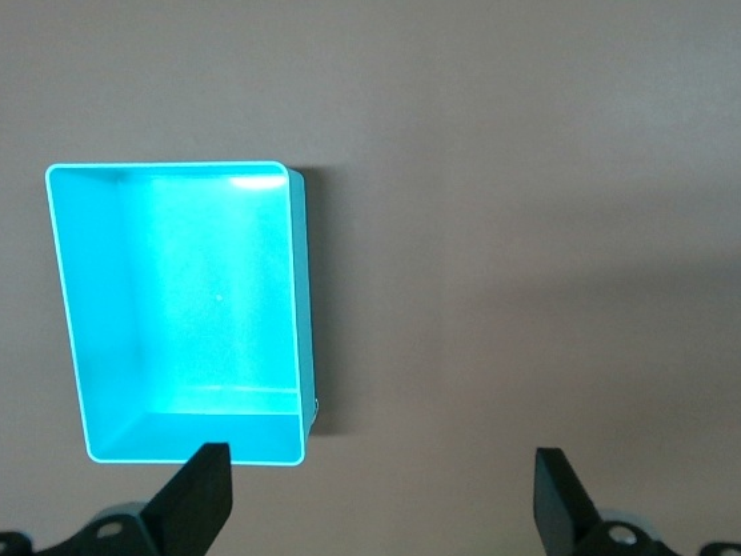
how much the gripper must go left-right, up-down and front-back for touching the teal bin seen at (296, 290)? [inches] Answer in JSON. Count right and up and forward as positive.
=> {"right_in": -4.5, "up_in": 0.8, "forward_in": 14.7}
